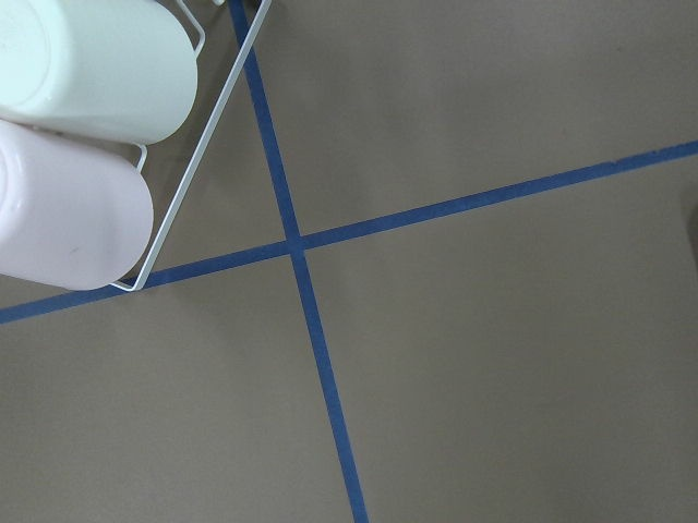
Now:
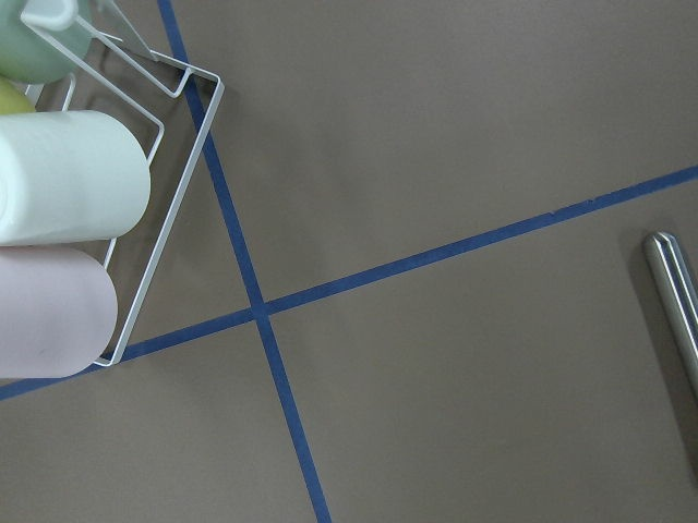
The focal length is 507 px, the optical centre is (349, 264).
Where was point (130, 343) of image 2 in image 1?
[154, 270]
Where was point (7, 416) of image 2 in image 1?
[17, 338]
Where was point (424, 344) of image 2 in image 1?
[467, 292]
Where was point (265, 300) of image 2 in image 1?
[301, 233]
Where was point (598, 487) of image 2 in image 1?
[636, 453]
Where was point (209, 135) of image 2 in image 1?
[252, 51]
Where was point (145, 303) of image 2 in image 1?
[173, 227]
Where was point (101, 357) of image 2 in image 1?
[124, 282]
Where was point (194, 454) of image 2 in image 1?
[217, 391]
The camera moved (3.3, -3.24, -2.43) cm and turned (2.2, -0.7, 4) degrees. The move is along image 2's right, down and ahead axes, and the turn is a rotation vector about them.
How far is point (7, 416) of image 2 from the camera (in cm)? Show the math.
In image 1: (17, 338)
Lens distortion: small
Without the rotation = (17, 338) rotated by (-2.2, 0.7, -4) degrees = (30, 380)
Parallax in y = 380 - 416 = -36 px
Pixels from centre = 380 - 264 = 116 px
Depth = (focal length · move down - pixels from centre · move ahead) / parallax = (507 · (-3.24) - 116 · (-2.43)) / (-36) = (-1642.68 - (-281.88)) / (-36) = -1360.8 / (-36) = 37.8 cm
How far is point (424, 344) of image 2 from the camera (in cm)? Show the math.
In image 1: (467, 292)
Lens distortion: small
Without the rotation = (467, 292) rotated by (-2.2, 0.7, -4) degrees = (476, 303)
Parallax in x = 476 - 424 = 52 px
Pixels from centre = 476 - 349 = 127 px
Depth = (focal length · move right - pixels from centre · move ahead) / parallax = (507 · 3.3 - 127 · (-2.43)) / 52 = (1673.1 - (-308.61)) / 52 = 1981.71 / 52 = 38.1 cm
